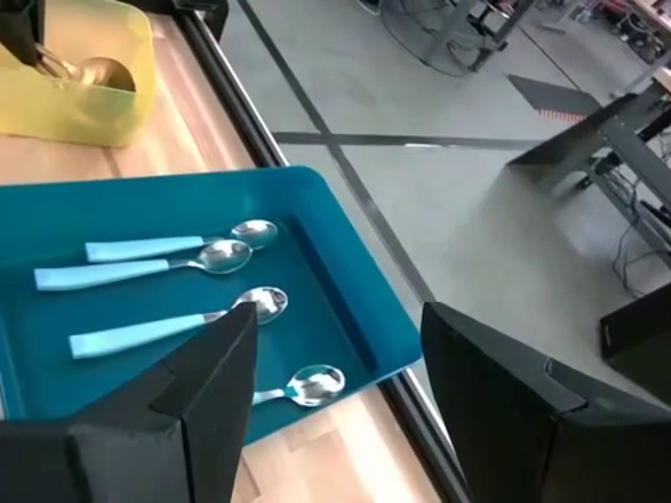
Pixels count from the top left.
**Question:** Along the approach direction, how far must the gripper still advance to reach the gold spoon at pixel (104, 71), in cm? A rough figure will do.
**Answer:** about 30 centimetres

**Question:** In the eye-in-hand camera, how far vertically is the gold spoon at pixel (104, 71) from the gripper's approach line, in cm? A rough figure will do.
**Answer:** up by 6 centimetres

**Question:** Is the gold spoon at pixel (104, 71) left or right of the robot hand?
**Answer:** left

